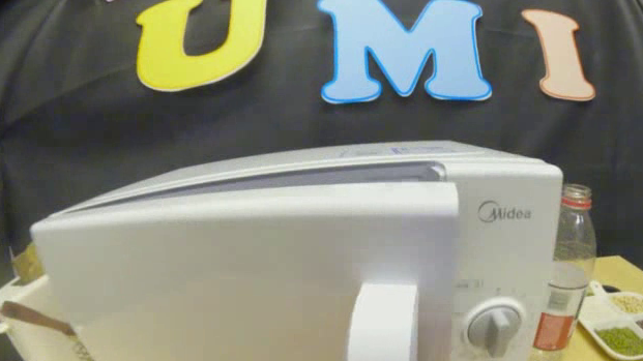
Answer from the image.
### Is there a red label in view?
Yes.

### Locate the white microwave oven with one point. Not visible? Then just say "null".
(503, 264)

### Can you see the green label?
No.

